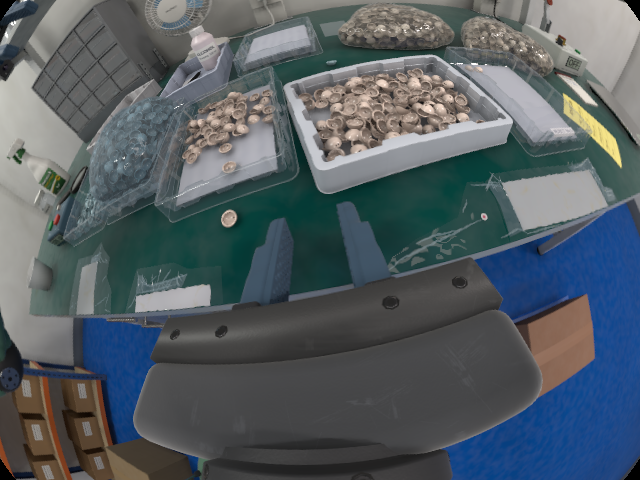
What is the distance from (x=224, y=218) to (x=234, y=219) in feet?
0.034

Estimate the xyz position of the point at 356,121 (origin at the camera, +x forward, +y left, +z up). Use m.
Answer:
(0.205, -0.035, 0.115)

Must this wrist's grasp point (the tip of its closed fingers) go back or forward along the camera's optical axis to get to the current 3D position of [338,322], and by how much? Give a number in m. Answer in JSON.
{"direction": "back", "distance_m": 0.095}

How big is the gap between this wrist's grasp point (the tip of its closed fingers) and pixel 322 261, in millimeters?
34

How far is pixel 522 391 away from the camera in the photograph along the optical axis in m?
0.027

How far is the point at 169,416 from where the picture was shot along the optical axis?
0.129ft

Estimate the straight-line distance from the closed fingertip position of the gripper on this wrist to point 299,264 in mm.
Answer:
39

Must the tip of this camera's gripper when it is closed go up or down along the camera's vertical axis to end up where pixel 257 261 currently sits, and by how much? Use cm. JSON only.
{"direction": "down", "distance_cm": 2.1}

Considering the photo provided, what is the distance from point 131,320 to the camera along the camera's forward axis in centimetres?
44.5

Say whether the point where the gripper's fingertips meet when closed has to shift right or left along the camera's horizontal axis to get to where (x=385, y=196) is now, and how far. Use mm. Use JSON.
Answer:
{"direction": "right", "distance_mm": 57}

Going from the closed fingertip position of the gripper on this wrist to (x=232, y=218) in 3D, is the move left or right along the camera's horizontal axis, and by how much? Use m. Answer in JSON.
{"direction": "left", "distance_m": 0.076}

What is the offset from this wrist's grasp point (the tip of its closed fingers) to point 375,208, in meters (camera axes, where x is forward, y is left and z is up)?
(0.029, -0.048, 0.014)

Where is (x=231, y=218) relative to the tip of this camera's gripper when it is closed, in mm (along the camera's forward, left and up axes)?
(51, 78, 9)

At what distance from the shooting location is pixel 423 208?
174 mm

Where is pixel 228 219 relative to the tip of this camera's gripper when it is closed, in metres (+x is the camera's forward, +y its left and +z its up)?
(0.051, 0.081, 0.008)

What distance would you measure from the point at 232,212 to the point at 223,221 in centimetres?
1.2

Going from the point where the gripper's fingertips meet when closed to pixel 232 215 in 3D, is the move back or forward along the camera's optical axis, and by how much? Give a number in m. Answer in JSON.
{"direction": "forward", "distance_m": 0.051}

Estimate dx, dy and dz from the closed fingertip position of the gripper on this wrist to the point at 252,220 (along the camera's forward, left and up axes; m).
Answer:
(0.047, 0.056, 0.006)

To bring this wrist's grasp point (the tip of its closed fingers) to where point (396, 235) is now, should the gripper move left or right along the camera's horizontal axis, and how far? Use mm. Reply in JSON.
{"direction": "right", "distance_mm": 61}

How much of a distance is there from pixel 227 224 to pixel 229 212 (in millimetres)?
11
